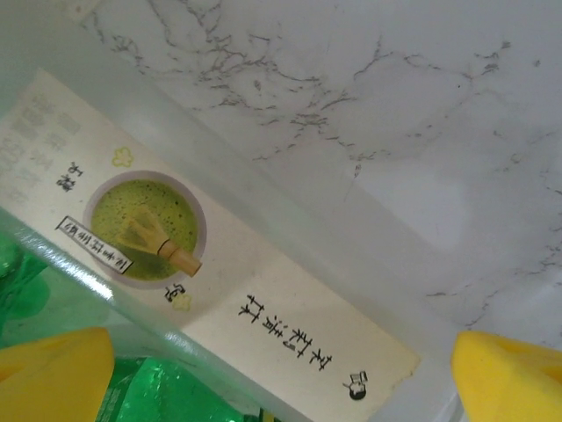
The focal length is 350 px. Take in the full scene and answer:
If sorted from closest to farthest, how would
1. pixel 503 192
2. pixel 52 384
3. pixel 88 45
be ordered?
pixel 52 384 < pixel 88 45 < pixel 503 192

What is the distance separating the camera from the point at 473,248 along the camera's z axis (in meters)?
0.154

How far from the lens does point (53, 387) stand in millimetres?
71

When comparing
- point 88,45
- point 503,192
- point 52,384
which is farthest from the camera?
point 503,192

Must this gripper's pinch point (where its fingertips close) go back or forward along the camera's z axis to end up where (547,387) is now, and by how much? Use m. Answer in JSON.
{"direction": "back", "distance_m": 0.031}

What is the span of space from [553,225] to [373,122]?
0.316 feet

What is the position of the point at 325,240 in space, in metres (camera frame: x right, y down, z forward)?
(0.019, 0.011, 0.149)

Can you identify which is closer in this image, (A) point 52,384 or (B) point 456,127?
(A) point 52,384

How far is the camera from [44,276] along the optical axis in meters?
0.121

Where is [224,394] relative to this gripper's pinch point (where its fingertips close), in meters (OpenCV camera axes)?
(-0.021, 0.028, 0.029)

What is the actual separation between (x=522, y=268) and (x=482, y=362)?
100 mm

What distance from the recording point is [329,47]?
13.7cm

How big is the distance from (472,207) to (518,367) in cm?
9.6

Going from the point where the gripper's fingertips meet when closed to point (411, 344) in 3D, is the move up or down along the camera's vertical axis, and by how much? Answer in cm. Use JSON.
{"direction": "down", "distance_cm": 2.4}

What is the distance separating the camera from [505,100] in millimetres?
145

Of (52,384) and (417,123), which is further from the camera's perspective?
(417,123)

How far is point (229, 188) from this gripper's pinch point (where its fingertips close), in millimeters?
72

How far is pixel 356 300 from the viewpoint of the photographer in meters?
0.154

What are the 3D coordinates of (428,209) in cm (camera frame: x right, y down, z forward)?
(6.4, -0.2, 15.0)

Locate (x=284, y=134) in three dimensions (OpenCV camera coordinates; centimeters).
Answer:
(0.2, -3.2, 14.1)

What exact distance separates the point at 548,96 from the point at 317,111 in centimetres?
10.0

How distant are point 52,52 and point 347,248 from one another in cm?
14.0

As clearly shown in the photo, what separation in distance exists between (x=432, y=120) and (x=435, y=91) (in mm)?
11

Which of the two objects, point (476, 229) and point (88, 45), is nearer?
point (88, 45)

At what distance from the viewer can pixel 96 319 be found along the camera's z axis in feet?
0.446

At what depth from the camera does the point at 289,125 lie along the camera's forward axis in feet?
0.463

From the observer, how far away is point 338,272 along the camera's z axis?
0.152 metres
